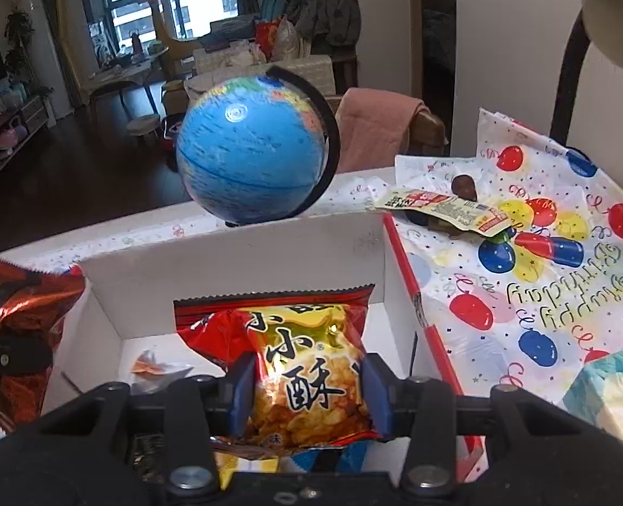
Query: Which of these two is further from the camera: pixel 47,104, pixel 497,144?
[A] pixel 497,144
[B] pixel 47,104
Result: B
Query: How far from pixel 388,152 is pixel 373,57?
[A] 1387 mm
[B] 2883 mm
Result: A
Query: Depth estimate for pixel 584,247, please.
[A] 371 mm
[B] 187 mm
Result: A
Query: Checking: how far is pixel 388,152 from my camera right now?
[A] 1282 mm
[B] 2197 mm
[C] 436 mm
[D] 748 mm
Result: D
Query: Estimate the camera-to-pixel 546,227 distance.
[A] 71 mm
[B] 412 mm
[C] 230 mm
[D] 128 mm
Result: B
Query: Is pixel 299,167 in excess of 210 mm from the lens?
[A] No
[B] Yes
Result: B
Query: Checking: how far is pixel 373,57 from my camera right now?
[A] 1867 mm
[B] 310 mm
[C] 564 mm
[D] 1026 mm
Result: A
